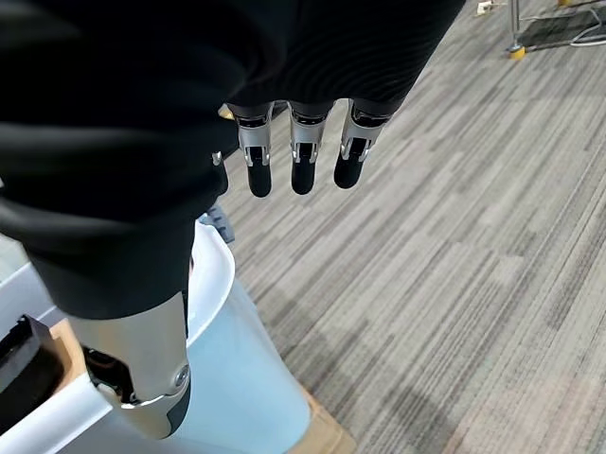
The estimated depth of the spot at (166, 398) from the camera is 8.7 cm.
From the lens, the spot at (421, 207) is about 84.8 cm away.
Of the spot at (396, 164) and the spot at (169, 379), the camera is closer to the spot at (169, 379).
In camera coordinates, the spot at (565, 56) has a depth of 101.2 cm.
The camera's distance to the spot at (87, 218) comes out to 5.1 cm.
